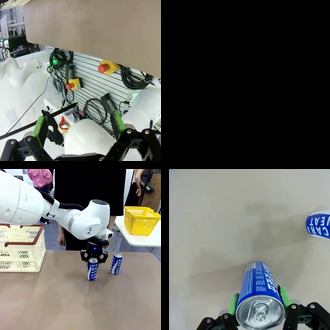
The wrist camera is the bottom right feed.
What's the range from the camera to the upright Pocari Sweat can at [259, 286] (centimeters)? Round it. That's 11cm.
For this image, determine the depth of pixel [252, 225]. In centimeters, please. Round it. Looks like 22cm.
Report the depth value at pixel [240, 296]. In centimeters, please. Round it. Close to 11cm.
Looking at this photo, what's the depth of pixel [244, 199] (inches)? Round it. 8in.
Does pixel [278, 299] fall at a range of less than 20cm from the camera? Yes
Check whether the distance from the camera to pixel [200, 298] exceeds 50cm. No
